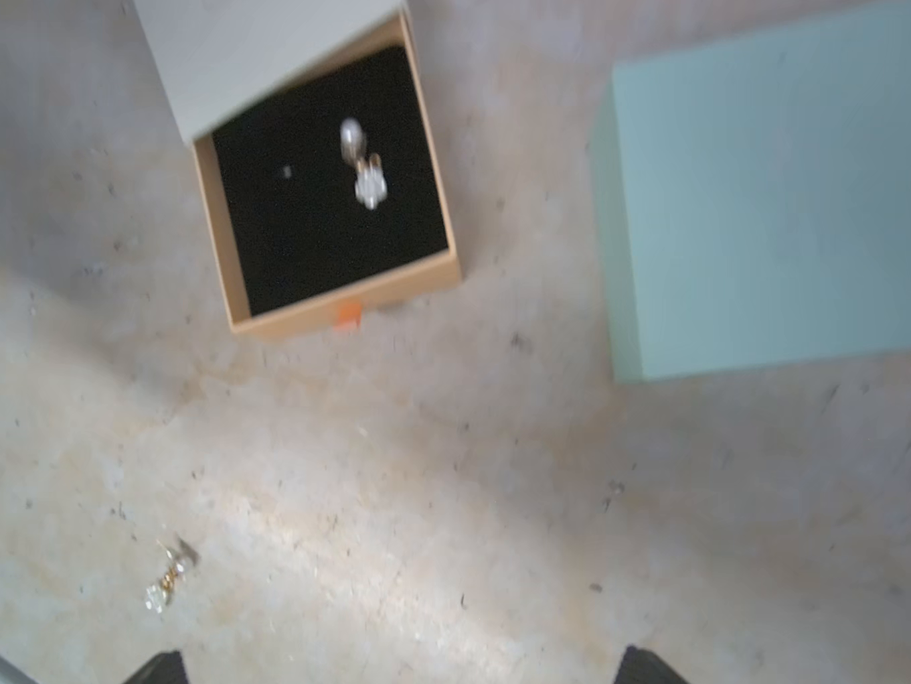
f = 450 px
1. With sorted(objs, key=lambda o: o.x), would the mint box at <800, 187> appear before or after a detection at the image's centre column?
After.
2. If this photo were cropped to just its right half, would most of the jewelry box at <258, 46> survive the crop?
No.
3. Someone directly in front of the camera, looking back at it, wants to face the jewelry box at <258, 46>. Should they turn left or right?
Right.
